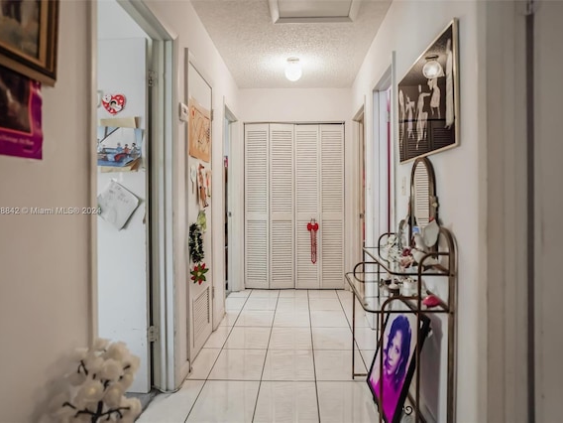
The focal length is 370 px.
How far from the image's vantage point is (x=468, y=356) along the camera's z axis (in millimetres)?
1418

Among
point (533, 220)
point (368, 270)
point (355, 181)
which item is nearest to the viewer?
point (533, 220)

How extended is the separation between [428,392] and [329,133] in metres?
3.50

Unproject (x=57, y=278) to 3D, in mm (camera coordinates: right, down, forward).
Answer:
(-701, 210, 1192)

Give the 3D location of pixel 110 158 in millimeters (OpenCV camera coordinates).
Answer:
(-1010, -313, 2237)

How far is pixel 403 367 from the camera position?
186 centimetres

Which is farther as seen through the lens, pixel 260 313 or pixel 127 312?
pixel 260 313

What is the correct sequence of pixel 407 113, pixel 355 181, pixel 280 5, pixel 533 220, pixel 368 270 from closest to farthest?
1. pixel 533 220
2. pixel 407 113
3. pixel 280 5
4. pixel 368 270
5. pixel 355 181

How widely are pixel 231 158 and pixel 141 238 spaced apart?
2669 millimetres

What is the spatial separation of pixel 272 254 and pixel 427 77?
341 cm

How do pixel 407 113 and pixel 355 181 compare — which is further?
pixel 355 181

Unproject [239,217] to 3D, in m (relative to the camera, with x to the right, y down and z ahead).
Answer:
(-0.54, 0.08, 4.81)

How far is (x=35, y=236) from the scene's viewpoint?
109cm

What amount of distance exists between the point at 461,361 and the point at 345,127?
369 centimetres

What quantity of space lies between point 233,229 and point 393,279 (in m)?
3.02

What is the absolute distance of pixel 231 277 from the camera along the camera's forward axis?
4.84m

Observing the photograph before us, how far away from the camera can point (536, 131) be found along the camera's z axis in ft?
4.28

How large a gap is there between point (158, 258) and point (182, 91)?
1079 millimetres

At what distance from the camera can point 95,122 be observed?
54.3 inches

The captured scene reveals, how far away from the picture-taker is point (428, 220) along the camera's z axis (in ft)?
6.05

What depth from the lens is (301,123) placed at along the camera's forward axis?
190 inches

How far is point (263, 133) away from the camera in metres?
4.82

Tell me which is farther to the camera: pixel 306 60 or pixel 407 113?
pixel 306 60
